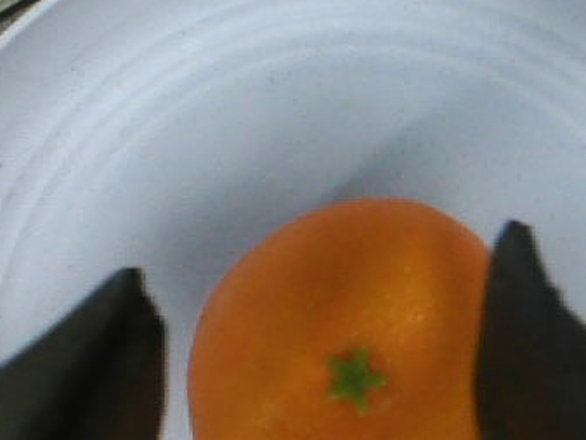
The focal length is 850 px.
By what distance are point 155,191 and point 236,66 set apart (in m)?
0.039

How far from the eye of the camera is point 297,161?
22.1 centimetres

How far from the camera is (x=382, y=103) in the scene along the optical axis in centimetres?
22.1

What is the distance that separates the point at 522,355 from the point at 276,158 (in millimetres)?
123

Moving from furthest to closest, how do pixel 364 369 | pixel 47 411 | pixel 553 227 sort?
pixel 553 227 → pixel 364 369 → pixel 47 411

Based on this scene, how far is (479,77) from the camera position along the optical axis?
8.60 inches

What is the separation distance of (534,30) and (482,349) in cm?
11.4

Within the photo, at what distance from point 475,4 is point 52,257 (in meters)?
0.124

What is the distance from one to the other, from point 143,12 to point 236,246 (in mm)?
64

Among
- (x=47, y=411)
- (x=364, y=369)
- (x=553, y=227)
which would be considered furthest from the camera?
(x=553, y=227)

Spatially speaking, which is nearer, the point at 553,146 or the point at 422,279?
the point at 422,279

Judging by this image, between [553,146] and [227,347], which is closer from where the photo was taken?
[227,347]

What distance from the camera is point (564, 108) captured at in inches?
8.41

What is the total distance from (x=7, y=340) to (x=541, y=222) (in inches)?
5.28

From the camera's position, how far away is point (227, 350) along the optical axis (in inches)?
6.42

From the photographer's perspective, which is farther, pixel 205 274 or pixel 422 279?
pixel 205 274

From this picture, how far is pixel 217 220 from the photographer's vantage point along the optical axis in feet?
0.722

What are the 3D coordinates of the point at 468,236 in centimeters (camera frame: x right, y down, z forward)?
(3.5, 0.3, 17.0)

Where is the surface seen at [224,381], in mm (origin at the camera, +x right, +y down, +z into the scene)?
(-13, 30, 162)

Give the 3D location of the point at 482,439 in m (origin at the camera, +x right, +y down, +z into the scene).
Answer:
(0.027, 0.030, 0.121)

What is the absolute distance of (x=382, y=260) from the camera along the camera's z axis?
6.25 inches

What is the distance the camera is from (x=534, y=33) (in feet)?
0.695

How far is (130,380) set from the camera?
0.357 feet
